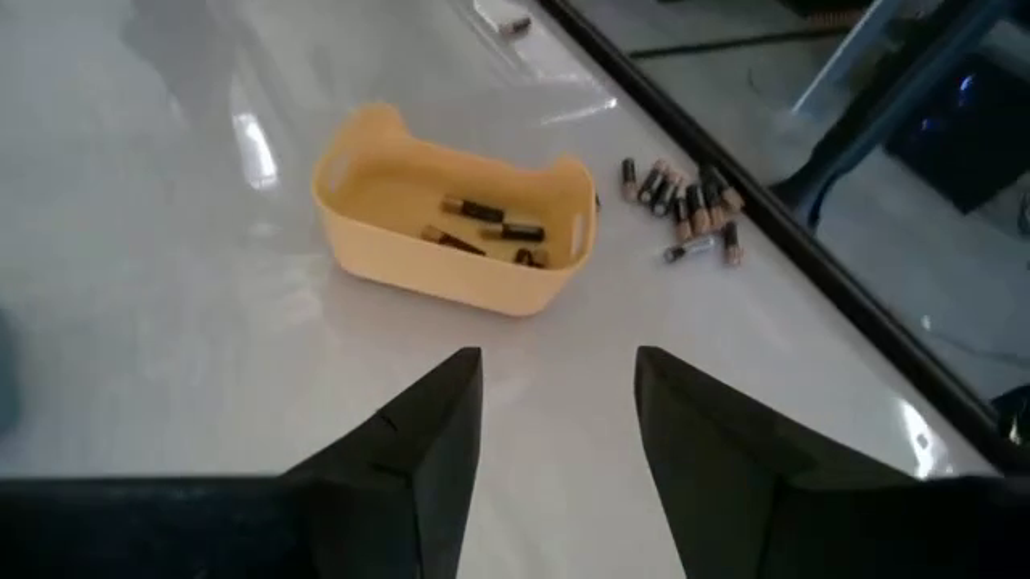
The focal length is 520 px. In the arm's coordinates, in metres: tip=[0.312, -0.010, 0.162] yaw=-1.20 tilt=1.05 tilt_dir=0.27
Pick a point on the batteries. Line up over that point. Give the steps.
Batteries: pixel (694, 200)
Where the gripper would land: (471, 555)
Gap right in the picture ≈ 0.164 m
Gap up in the picture ≈ 0.268 m
Picture right, in the arm's axes = (cos(yaw), sin(yaw)) = (cos(-1.20), sin(-1.20)) = (0.362, -0.932)
Picture up, in the arm's axes = (-sin(yaw), cos(yaw)) = (0.932, 0.362)
Move = gap right × picture right + gap up × picture up = 0.164 × (0.362, -0.932) + 0.268 × (0.932, 0.362) = (0.309, -0.056) m
Goal = tip + move = (0.312, -0.010) + (0.309, -0.056) = (0.621, -0.066) m
Distance to move = √(0.309² + (-0.056)²) = 0.314 m
Lined up already (within 0.02 m)? 0.314 ≥ 0.02, so no
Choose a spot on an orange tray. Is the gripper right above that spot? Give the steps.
Orange tray: pixel (459, 209)
Where the gripper would land: (471, 555)
Gap right in the picture ≈ -0.023 m
Gap up in the picture ≈ 0.212 m
Picture right, in the arm's axes = (cos(yaw), sin(yaw)) = (cos(-1.20), sin(-1.20)) = (0.362, -0.932)
Picture up, in the arm's axes = (-sin(yaw), cos(yaw)) = (0.932, 0.362)
Move = gap right × picture right + gap up × picture up = -0.023 × (0.362, -0.932) + 0.212 × (0.932, 0.362) = (0.189, 0.098) m
Goal = tip + move = (0.312, -0.010) + (0.189, 0.098) = (0.501, 0.088) m
Distance to move = √(0.189² + 0.098²) = 0.213 m
Lined up (within 0.02 m)? 0.213 ≥ 0.02, so no
